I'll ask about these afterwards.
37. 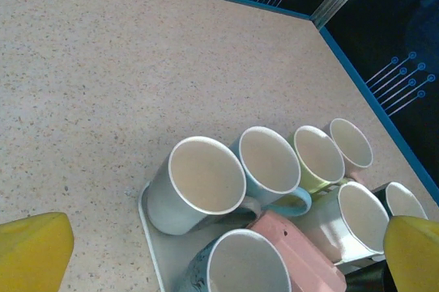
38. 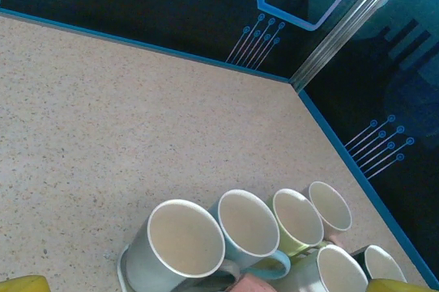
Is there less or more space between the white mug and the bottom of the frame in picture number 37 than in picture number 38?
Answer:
more
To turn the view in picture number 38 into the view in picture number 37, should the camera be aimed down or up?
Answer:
down
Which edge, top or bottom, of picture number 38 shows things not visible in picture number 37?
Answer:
top
